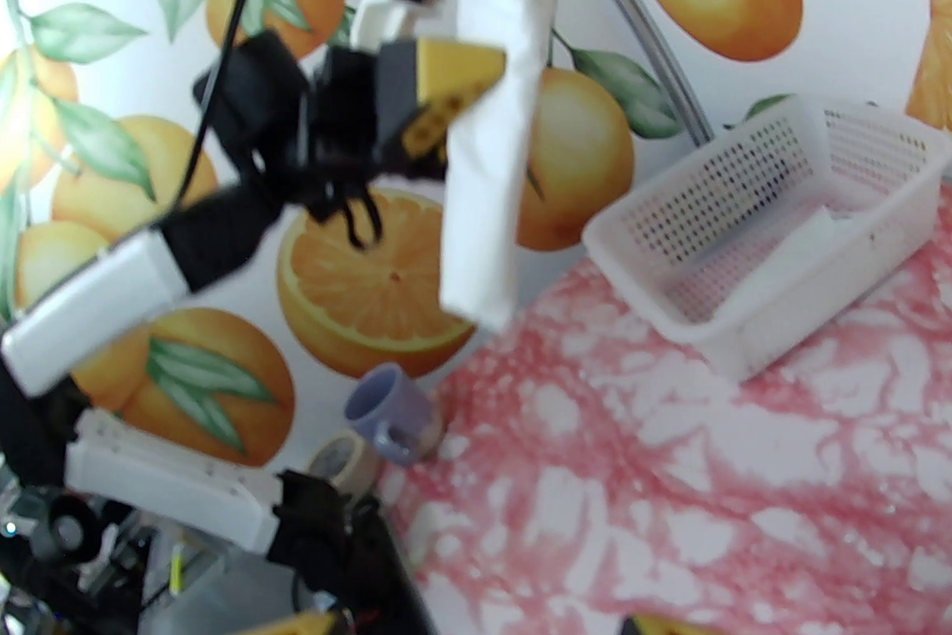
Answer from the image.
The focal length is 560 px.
- How far apart are the white napkin located at <503, 8> and the small bluish cup located at <388, 409> in real space, point to point? Answer in a sentence.
- Measured in 3D, the distance from the white napkin located at <503, 8> to the small bluish cup located at <388, 409> is 44.7cm.
- How long is the small bluish cup in reality? Answer in a sentence.
- Measured along its longest side, the small bluish cup is about 12.2cm.
- Confirm or deny: the small bluish cup is wider than 11cm. (yes/no)
- no
- From the camera, how far is the small bluish cup? Answer in a sentence.
- The z-distance from the camera to the small bluish cup is 58.9cm.
- The white napkin located at <503, 8> — depth? Answer in a sentence.
- The camera sees the white napkin located at <503, 8> at a depth of 20.2cm.
